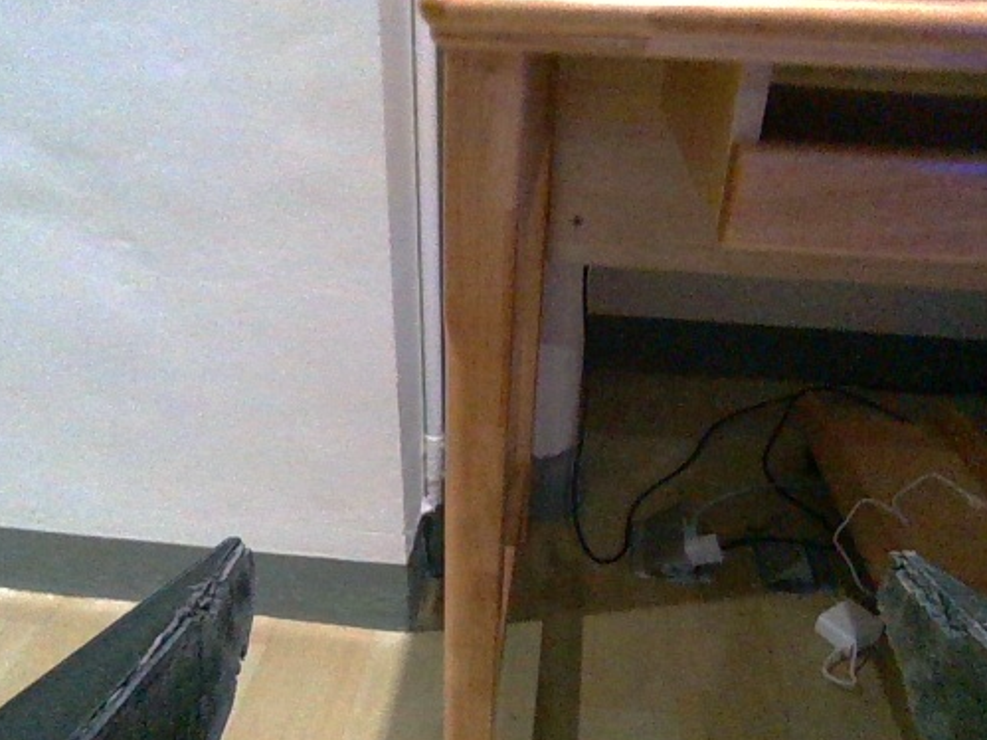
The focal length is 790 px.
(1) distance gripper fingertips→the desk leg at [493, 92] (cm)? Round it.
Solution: Close to 30 centimeters.
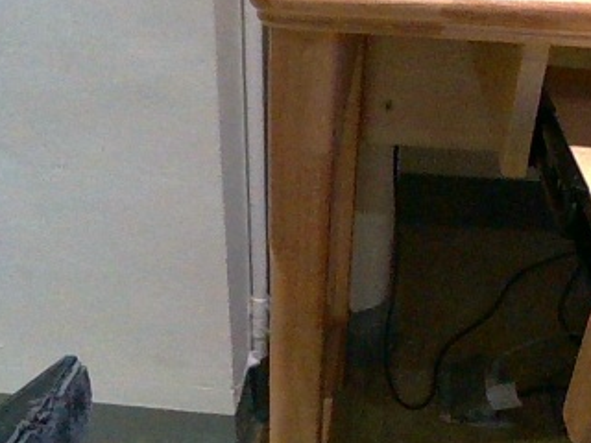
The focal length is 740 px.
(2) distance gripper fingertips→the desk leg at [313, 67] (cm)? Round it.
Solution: Close to 31 centimeters.
